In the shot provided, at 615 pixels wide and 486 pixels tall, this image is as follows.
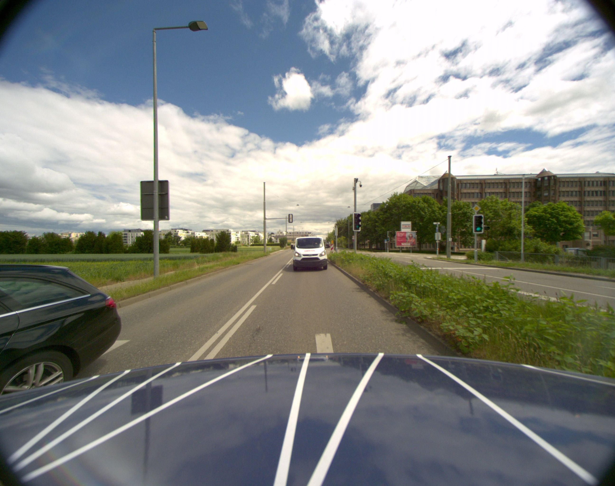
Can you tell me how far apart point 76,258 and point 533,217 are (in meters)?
81.0

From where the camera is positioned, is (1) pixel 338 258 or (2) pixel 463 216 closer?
(1) pixel 338 258

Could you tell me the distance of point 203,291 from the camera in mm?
7897

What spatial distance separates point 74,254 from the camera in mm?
39148

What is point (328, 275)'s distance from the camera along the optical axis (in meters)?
10.8

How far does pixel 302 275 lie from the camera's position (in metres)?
11.2

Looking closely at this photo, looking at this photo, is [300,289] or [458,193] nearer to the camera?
[300,289]

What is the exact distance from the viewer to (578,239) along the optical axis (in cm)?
4483

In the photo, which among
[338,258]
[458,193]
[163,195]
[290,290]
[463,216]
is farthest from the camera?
[458,193]

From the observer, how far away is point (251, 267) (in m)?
15.5

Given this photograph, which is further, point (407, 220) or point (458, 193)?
point (458, 193)

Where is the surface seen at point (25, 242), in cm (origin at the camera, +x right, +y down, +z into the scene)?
(-6194, -64, 4713)

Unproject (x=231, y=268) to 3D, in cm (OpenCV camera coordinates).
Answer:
(-498, 144, 1385)

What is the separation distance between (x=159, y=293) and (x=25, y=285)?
18.0ft

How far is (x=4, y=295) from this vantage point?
1.93m

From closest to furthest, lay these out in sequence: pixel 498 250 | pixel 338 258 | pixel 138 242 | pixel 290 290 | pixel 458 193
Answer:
pixel 290 290, pixel 338 258, pixel 498 250, pixel 138 242, pixel 458 193

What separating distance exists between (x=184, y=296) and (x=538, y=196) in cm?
9599

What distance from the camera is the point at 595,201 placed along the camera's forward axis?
6593 centimetres

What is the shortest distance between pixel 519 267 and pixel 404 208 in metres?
38.4

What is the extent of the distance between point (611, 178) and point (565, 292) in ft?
342

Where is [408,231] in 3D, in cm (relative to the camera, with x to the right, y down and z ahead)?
(2107, -300, 4536)

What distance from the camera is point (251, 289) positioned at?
7998 mm

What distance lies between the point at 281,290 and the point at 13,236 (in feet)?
240
